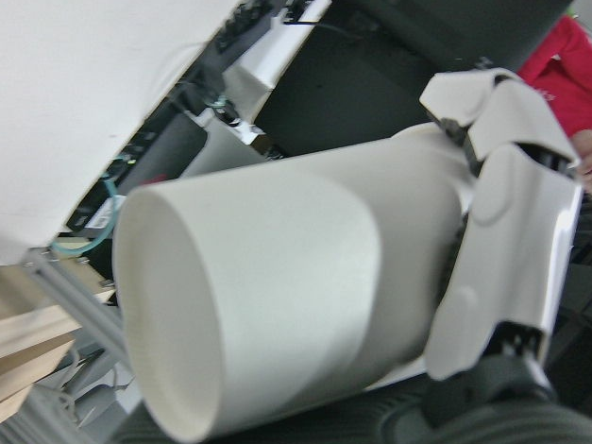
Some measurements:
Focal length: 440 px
Q1. dist point (74, 42) to point (447, 163), in centimeters? Reply in plain English.
A1. Looks like 39.3 cm.

Q2. What is the distance between the camera and point (112, 61), in centimeters? Reply in plain English.
A2. 44.8 cm from the camera.

Q3. Of point (74, 42) and point (323, 338), which is a longer way from the camera? Reply in plain English.
A3. Probably point (74, 42).

